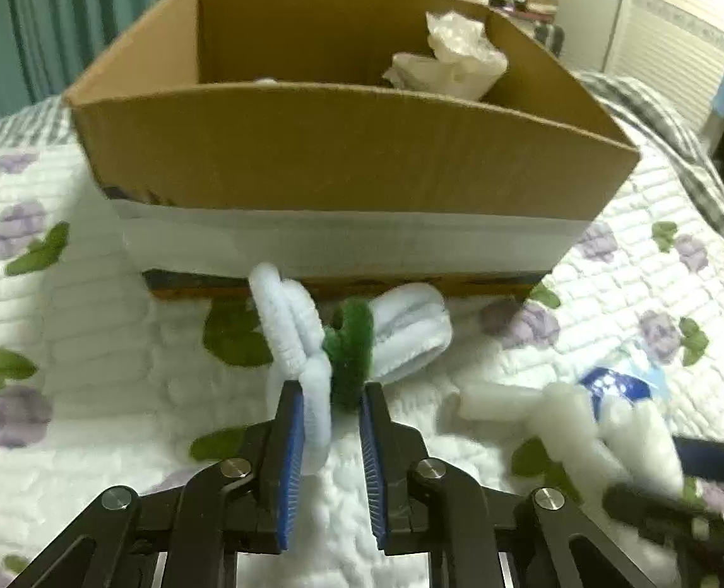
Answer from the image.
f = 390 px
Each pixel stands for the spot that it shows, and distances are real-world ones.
1. I'm wondering how far the point at (455, 28) is from the point at (8, 421). No need to be exact. Tell me briefly.
Best guess: 13 in.
2. What's the depth to the point at (455, 28)? No need to be exact. Tell me briefly.
The point at (455, 28) sits about 8 in away.
3. Of the two, the point at (224, 436) and the point at (473, 357), which is closest to the camera? Tell me briefly.
the point at (224, 436)
4. Report the point-to-point distance between the point at (224, 436) and the point at (399, 270). No need to be exact. Tell me briefly.
That's roughly 4 in.
